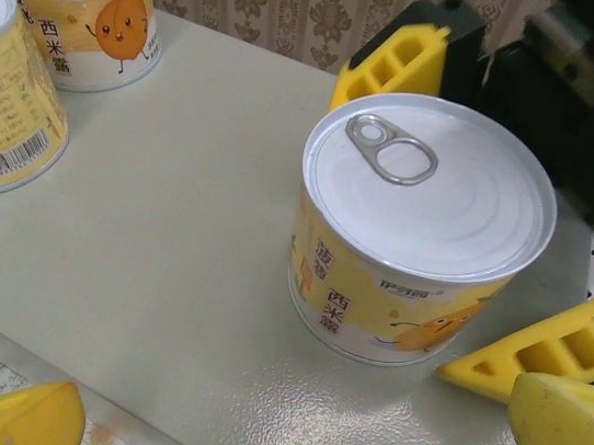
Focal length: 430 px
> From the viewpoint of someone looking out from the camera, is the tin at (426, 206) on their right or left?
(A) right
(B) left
A
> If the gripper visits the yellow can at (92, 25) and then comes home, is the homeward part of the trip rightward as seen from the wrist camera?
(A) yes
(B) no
A
